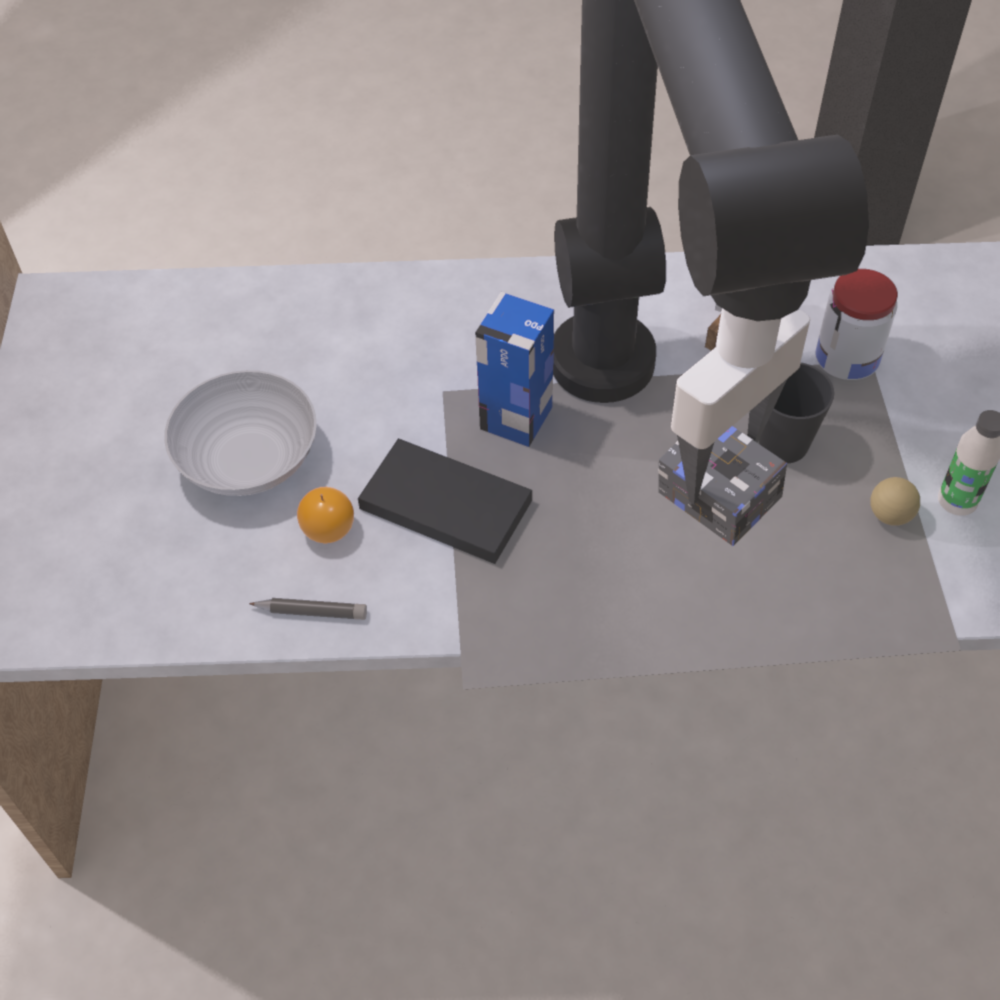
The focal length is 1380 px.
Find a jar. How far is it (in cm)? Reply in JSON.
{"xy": [856, 324], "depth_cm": 167.2}
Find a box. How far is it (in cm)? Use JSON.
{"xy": [727, 485], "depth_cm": 123.6}
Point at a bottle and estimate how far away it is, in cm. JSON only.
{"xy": [972, 466], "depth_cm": 156.2}
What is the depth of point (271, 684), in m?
2.219
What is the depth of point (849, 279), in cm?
168.9
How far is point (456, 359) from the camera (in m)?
1.793
